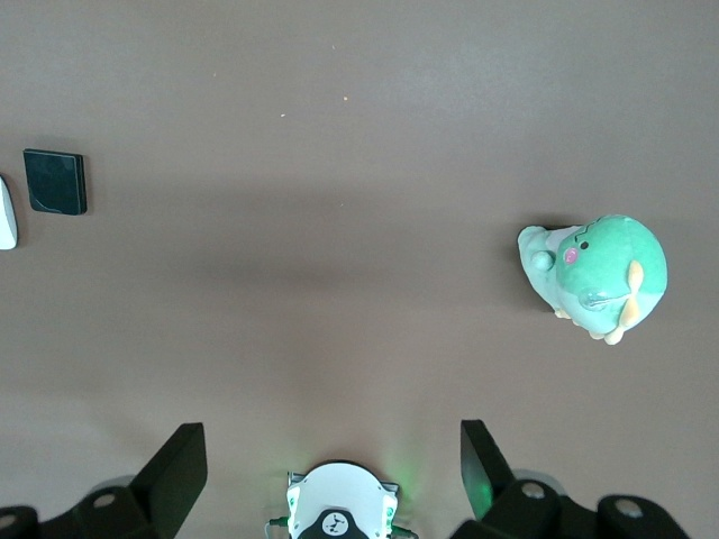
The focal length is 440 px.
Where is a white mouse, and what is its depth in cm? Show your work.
Pixel: (8, 227)
Endpoints: (8, 191), (8, 249)
Span in pixels = 249 − 191 = 58 px
Actual span ≈ 8.5 cm
Depth = focal length × actual span ÷ span in pixels = 440 × 8.5 ÷ 58 = 64.5 cm
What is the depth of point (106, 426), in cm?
73.3
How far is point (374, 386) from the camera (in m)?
0.67
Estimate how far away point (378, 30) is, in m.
0.52
